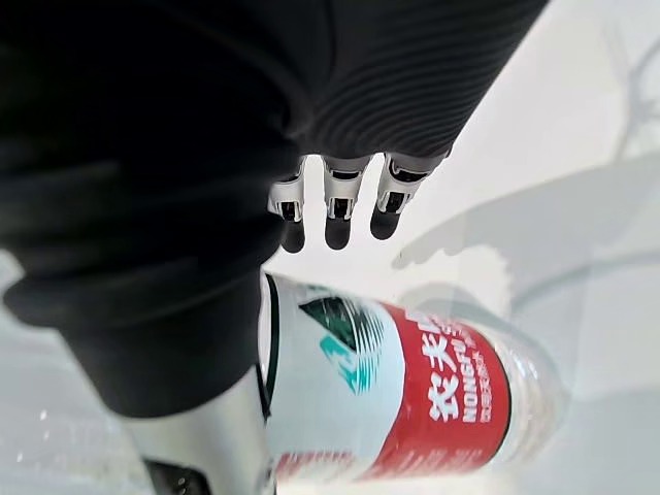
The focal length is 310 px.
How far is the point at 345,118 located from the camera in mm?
66

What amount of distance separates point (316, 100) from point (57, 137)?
0.040 meters

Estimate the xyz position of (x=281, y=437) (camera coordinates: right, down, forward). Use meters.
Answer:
(-0.012, 0.053, 0.094)

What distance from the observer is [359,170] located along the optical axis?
4.69 inches

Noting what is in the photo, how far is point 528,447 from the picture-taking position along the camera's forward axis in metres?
0.155

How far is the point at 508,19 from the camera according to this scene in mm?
48

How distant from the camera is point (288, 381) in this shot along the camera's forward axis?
3.68 inches

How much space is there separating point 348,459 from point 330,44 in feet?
0.373

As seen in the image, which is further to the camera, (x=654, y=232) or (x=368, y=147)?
(x=654, y=232)

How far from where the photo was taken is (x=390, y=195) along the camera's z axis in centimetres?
12.9

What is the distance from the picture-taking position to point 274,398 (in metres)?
0.092

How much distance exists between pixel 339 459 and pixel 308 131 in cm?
10.0

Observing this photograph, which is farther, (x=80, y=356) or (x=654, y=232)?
(x=654, y=232)

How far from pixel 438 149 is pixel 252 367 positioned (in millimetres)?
74

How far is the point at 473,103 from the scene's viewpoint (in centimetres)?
6.9

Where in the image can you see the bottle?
(411,386)

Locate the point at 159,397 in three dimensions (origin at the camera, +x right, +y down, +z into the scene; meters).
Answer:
(-0.031, 0.026, 0.061)

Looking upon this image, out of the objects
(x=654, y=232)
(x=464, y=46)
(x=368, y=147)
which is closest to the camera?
(x=464, y=46)
